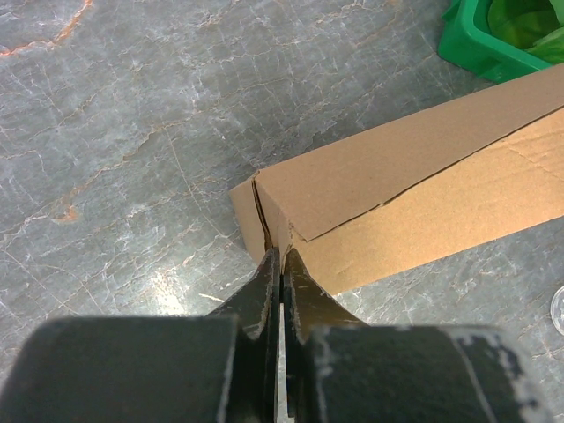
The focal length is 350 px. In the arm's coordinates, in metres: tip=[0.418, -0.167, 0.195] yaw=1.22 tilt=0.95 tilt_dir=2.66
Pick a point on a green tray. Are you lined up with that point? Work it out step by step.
Green tray: at (469, 46)
Spot straight below the gripper: (252, 247)
Gap right in the picture ~ 0.210 m
Gap up in the picture ~ 0.194 m
Picture right, in the arm's axes = (cos(yaw), sin(yaw)) = (cos(1.22), sin(1.22)) = (0.344, 0.939)
Picture up, in the arm's axes = (-sin(yaw), cos(yaw)) = (-0.939, 0.344)
Move = gap right * picture right + gap up * picture up = 0.210 * (0.344, 0.939) + 0.194 * (-0.939, 0.344) = (-0.110, 0.264) m
New position = tip + move = (0.418, -0.167) + (-0.110, 0.264) = (0.308, 0.097) m
Length of the move = sqrt((-0.110)**2 + 0.264**2) = 0.286 m
Lined up (within 0.02 m)? 0.286 >= 0.02, so no
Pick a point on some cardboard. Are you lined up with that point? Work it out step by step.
Cardboard: at (449, 178)
Spot straight below the gripper: (252, 247)
Gap right in the picture ~ 0.080 m
Gap up in the picture ~ 0.036 m
Picture right, in the arm's axes = (cos(yaw), sin(yaw)) = (cos(1.22), sin(1.22)) = (0.344, 0.939)
Picture up, in the arm's axes = (-sin(yaw), cos(yaw)) = (-0.939, 0.344)
Move = gap right * picture right + gap up * picture up = 0.080 * (0.344, 0.939) + 0.036 * (-0.939, 0.344) = (-0.006, 0.088) m
New position = tip + move = (0.418, -0.167) + (-0.006, 0.088) = (0.412, -0.079) m
Length of the move = sqrt((-0.006)**2 + 0.088**2) = 0.088 m
Lined up (within 0.02 m)? 0.088 >= 0.02, so no
